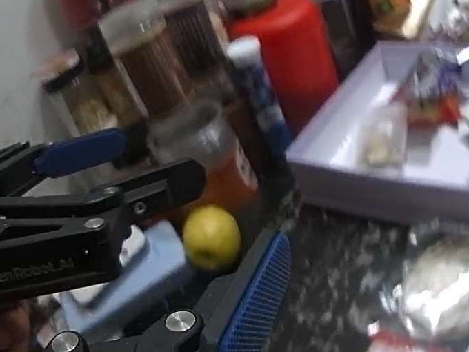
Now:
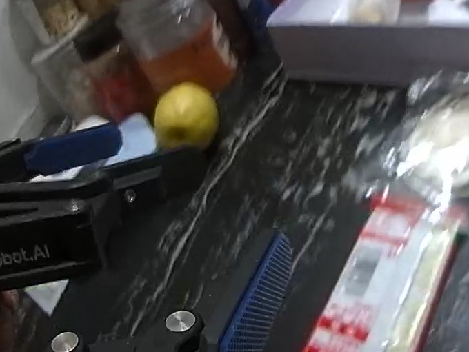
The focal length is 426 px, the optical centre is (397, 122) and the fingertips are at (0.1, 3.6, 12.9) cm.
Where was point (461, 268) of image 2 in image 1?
out of view
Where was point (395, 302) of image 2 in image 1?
out of view
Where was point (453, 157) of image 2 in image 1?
[441, 305]
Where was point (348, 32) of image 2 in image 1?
[358, 178]
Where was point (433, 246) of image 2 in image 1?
out of view
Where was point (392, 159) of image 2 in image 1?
[391, 297]
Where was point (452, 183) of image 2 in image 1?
[438, 328]
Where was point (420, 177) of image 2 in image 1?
[413, 317]
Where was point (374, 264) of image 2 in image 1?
out of view
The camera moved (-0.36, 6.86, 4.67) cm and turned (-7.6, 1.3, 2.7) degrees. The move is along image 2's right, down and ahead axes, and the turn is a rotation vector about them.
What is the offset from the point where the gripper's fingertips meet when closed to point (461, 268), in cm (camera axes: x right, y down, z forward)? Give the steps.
Match in image 1: out of view, so can't triangulate
Depth ≈ 21.4 cm
Right of the camera ≈ 3.3 cm
Down from the camera ≈ 7.7 cm
Offset = (right, down, depth) - fingertips = (3.3, 7.7, 21.4) - (0.1, 3.6, 12.9) = (3.2, 4.1, 8.5) cm
Between the fingers? no
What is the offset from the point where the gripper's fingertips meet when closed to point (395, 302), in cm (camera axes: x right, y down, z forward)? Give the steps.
Match in image 1: out of view, so can't triangulate
Depth ≈ 19.7 cm
Right of the camera ≈ -0.1 cm
Down from the camera ≈ 8.9 cm
Offset = (right, down, depth) - fingertips = (-0.1, 8.9, 19.7) - (0.1, 3.6, 12.9) = (-0.2, 5.3, 6.8) cm
Between the fingers? no
